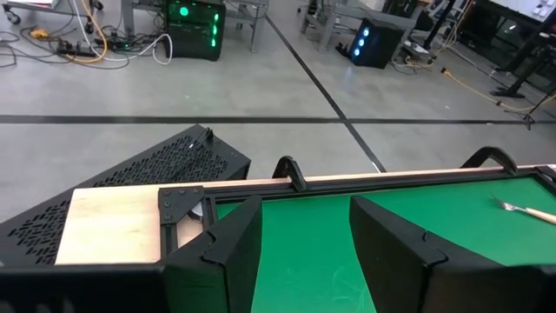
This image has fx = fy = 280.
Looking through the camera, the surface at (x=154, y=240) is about 0.4m away.
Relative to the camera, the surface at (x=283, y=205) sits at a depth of 0.5m.
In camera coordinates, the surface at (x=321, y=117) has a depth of 2.3m.
